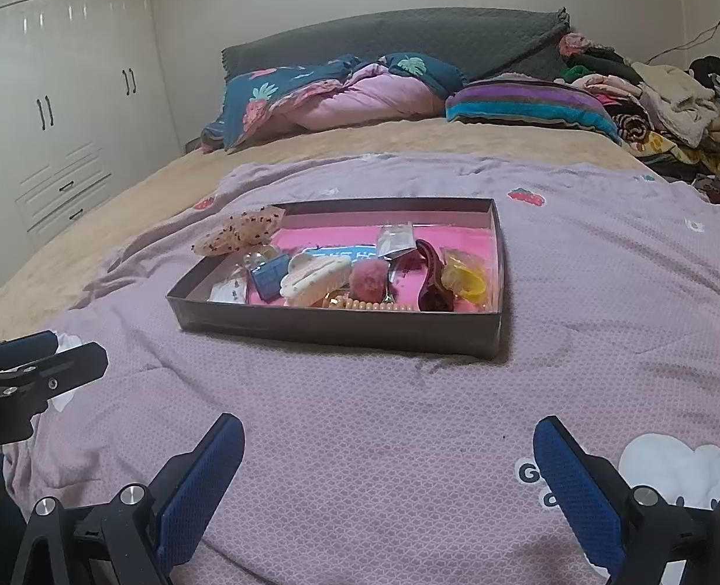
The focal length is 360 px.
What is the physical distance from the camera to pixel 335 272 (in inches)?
13.08

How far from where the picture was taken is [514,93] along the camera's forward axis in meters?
1.03

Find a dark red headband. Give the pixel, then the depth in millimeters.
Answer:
[430,281], 284 millimeters

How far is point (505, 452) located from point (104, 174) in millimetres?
2762

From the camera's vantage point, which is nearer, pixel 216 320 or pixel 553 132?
pixel 216 320

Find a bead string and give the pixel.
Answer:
(375,305)

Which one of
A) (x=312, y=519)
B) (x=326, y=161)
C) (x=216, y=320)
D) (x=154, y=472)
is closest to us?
(x=312, y=519)

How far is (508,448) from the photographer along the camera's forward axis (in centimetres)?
18.2

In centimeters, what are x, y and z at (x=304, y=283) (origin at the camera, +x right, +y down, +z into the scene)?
(-4.9, -0.8, 31.5)

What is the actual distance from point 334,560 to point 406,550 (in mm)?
38

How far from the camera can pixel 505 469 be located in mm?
172

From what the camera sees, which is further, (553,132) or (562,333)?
(553,132)

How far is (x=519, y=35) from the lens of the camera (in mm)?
1506

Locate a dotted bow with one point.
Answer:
[240, 231]

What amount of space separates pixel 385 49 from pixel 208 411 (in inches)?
85.48

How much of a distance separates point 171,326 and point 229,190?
39.6 cm

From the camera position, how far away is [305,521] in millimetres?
166

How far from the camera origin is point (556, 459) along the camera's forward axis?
84mm

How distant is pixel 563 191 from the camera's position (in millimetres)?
483

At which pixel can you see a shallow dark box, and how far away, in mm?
[334, 331], 270 mm

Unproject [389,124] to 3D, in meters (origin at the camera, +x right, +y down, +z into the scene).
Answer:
(0.101, -0.634, 1.244)
